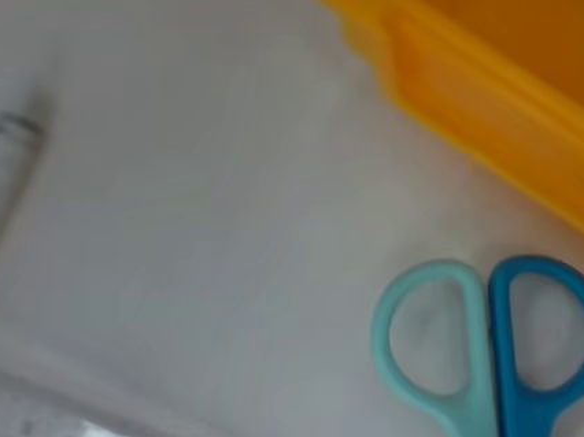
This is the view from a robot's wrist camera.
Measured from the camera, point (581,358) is 19 cm away.
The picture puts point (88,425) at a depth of 20 cm.
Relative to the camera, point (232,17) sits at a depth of 21 cm.
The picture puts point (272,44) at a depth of 21 cm.
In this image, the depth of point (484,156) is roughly 17 cm.
